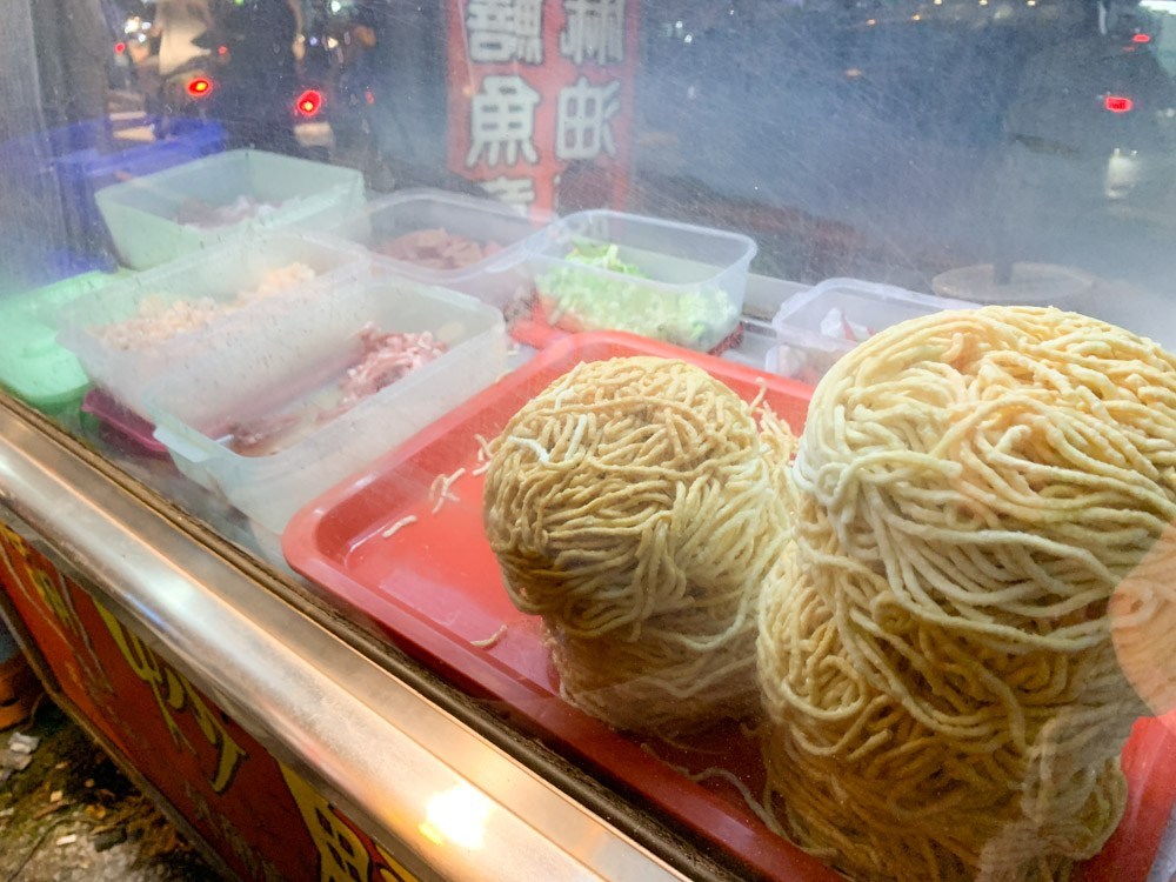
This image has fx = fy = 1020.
(1) How far is the crispy yellow noodle at pixel (639, 538) from me, looking through this camera? No need to be exact. Answer in a sentence.
Solution: The camera is 529 millimetres from the crispy yellow noodle at pixel (639, 538).
(2) How far is the clear plastic container at pixel (313, 392) from me, looking through this camera? No need to be exact. Answer in a sentence.
Solution: The camera is 912 millimetres from the clear plastic container at pixel (313, 392).
(3) How far is the spot at pixel (482, 87) from me, looking through this camera? No need to be exact. Answer in a sentence.
Solution: The camera is 860 millimetres from the spot at pixel (482, 87).
(4) How far is the spot at pixel (496, 285) from me, looking through this camera? No need to be exact. Answer in a sentence.
Solution: The camera is 1000 millimetres from the spot at pixel (496, 285).
(5) How far is the spot at pixel (22, 167) from me, looking through this camera? No need to be exact. Answer in a sentence.
Solution: The camera is 973 millimetres from the spot at pixel (22, 167).
